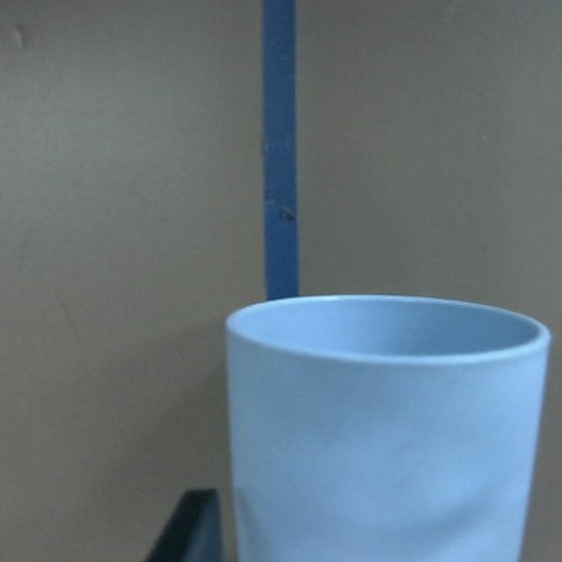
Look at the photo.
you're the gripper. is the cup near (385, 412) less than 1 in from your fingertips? no
